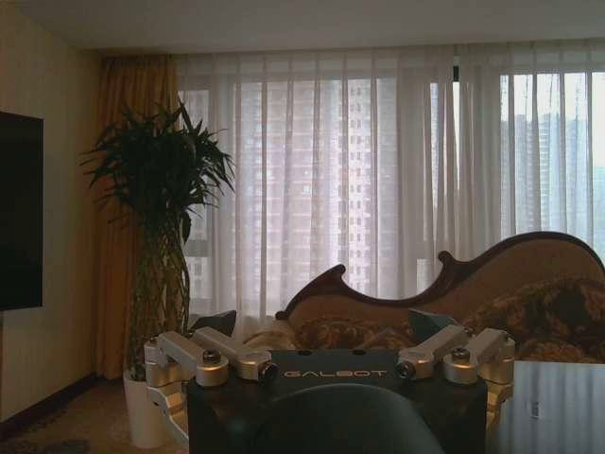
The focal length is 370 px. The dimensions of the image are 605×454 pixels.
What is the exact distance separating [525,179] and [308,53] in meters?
1.731

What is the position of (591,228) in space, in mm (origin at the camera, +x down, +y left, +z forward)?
(-22, -1923, 2462)

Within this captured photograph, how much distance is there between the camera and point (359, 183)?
258.6cm

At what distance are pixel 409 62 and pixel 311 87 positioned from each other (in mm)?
701

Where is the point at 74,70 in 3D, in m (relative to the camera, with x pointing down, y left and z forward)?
(-1.028, 1.463, 2.351)

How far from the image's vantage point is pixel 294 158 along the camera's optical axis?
8.609 feet

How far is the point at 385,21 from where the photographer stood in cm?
209.5

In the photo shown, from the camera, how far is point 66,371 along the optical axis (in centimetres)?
235.3

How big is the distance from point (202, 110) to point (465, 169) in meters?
1.906

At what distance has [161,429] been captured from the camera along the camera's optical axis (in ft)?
5.841

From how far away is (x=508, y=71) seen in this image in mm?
2538

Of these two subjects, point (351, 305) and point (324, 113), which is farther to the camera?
point (324, 113)

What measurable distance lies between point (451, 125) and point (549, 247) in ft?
3.531

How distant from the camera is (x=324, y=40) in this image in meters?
2.320

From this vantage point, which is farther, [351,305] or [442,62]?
[442,62]

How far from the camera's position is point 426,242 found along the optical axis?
8.352ft

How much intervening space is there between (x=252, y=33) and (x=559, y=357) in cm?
227.8

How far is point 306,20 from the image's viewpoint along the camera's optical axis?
2.077 m

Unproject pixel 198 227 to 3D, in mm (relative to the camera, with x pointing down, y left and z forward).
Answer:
(-31, 757, 2692)

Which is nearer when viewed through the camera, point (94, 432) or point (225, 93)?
point (94, 432)

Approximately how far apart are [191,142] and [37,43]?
1.226 metres
